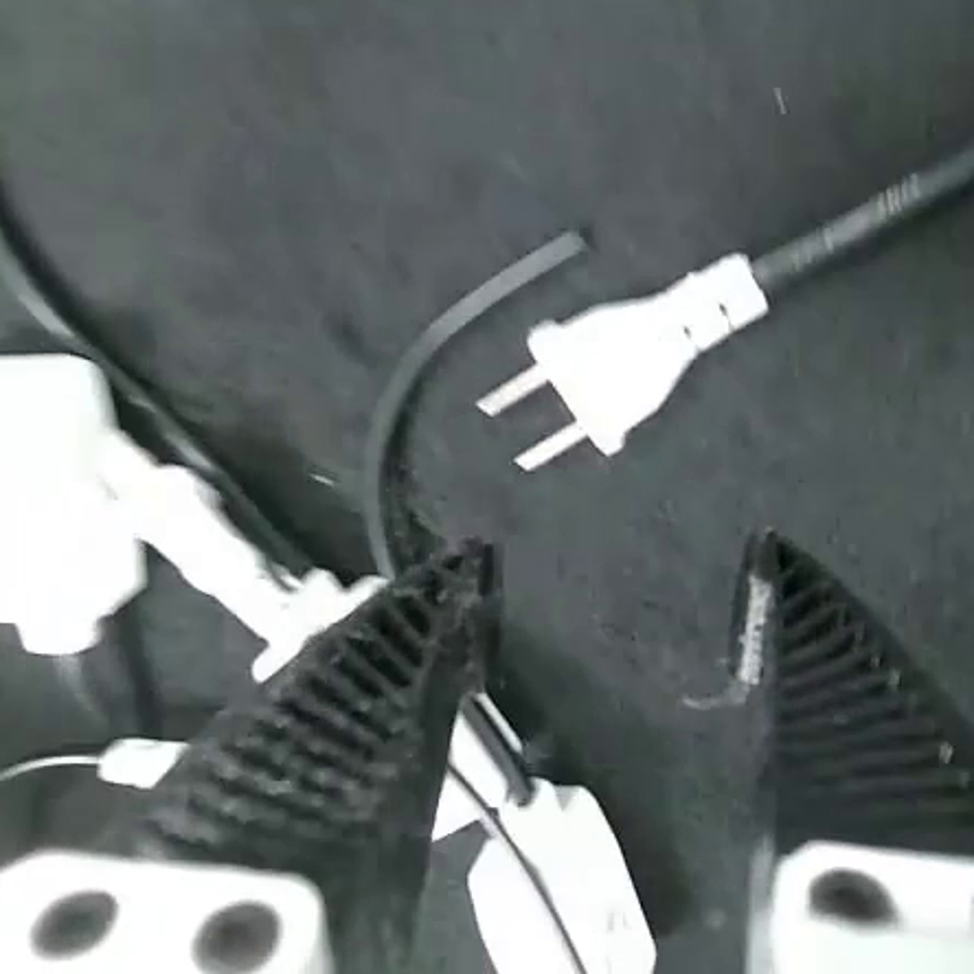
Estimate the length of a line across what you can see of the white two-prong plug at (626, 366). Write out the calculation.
True span ≈ 2.2 cm
Opposite edges: (605, 306), (645, 418)
Span in pixels = √((645 − 605)² + (418 − 306)²) = 119 px
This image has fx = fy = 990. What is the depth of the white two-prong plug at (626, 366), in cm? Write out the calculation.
Distance from the camera = focal length × true span ÷ span in pixels = 990 × 2.2 ÷ 119 = 18.3 cm
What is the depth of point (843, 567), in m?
0.192
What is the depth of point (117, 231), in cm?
18.4
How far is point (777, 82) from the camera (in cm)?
16.7
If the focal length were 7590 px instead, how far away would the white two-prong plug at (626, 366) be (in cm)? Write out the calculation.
Distance from the camera = focal length × true span ÷ span in pixels = 7590 × 2.2 ÷ 119 = 140.3 cm
